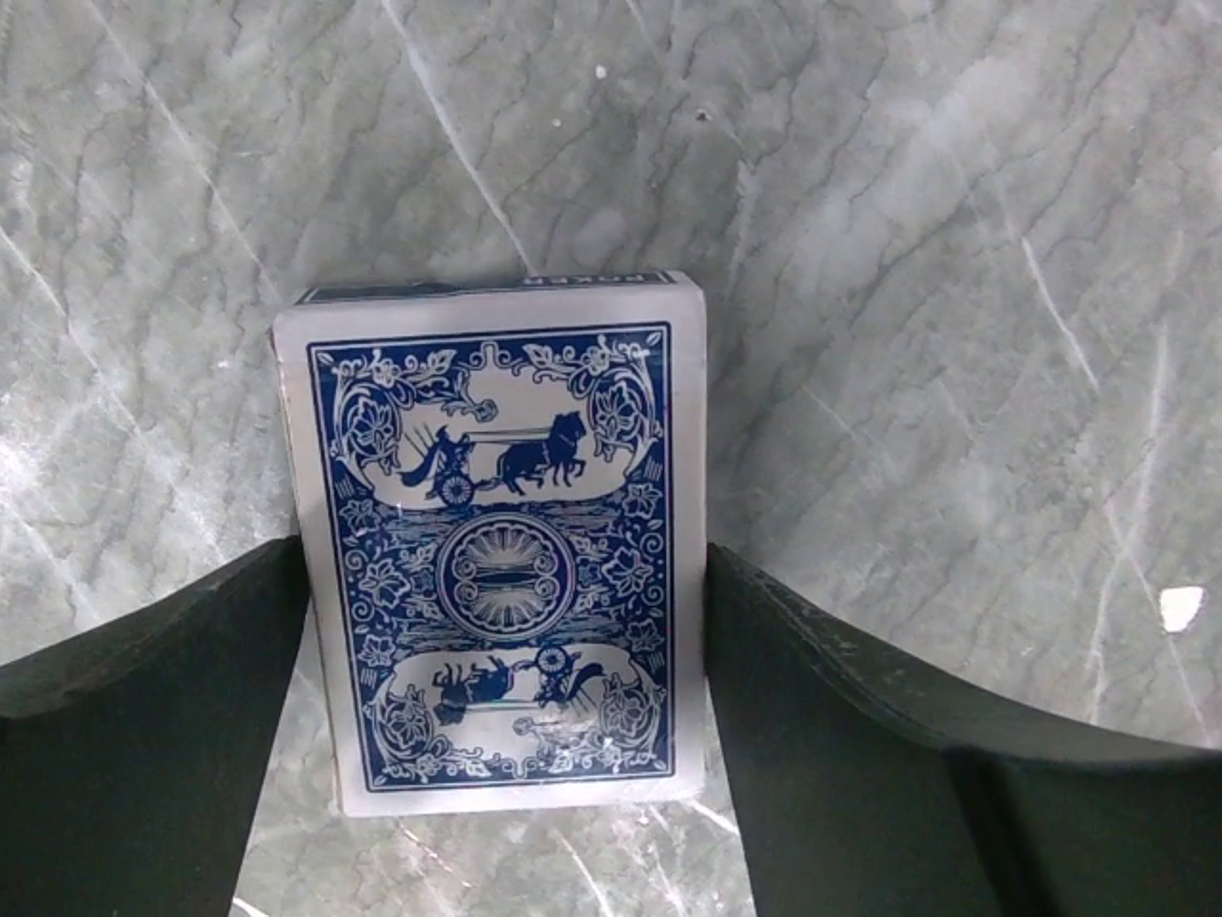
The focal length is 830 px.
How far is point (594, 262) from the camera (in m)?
0.140
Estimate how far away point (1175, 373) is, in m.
0.146
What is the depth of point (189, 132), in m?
0.133
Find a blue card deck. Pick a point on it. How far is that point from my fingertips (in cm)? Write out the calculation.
Where the fingertips would meet: at (498, 560), depth ≈ 14.9 cm
Blue card deck: at (491, 405), depth ≈ 12.7 cm
Forward = object depth - fingertip depth = 12.7 - 14.9 = -2.2 cm
Right of the fingertips ≈ 0.0 cm
Down from the fingertips ≈ -2.6 cm
Distance = √(forward² + right² + down²) = √((-2.2)² + 0.0² + (-2.6)²) = 3.4 cm
